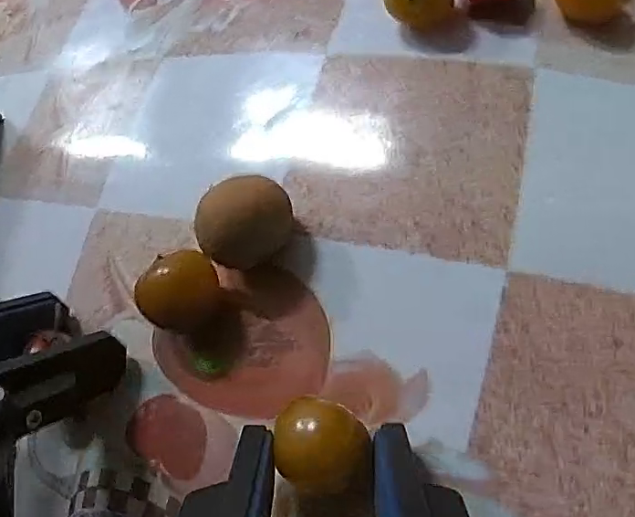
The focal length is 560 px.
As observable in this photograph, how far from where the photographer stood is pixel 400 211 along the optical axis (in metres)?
0.145

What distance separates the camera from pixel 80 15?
231 millimetres

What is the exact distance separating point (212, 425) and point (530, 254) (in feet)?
0.301

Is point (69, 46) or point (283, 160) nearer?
point (283, 160)

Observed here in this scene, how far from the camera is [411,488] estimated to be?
0.091 meters

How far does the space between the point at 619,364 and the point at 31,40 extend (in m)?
0.279

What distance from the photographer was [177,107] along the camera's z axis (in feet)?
0.605

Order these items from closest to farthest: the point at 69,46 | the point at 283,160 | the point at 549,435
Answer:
1. the point at 549,435
2. the point at 283,160
3. the point at 69,46

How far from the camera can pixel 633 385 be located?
0.112 meters

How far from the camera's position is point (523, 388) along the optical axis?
12.0 centimetres

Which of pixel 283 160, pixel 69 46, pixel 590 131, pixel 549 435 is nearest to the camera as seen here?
pixel 549 435

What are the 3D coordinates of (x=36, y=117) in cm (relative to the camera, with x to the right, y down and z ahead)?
(-11.9, -6.2, 21.2)

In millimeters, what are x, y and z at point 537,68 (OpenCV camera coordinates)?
(64, -56, 149)

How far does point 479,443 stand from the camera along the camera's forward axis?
0.118 meters

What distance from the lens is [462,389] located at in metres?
0.124

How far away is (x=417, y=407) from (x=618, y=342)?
0.165ft

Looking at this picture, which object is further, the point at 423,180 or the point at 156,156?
the point at 156,156

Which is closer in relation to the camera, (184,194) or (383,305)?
(383,305)

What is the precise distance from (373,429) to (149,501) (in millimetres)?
65

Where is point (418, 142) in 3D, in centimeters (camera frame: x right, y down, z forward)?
(2.8, -3.2, 15.1)

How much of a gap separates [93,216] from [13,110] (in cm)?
9.1

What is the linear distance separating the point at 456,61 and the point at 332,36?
0.140 ft

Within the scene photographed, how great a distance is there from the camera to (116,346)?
0.479 feet
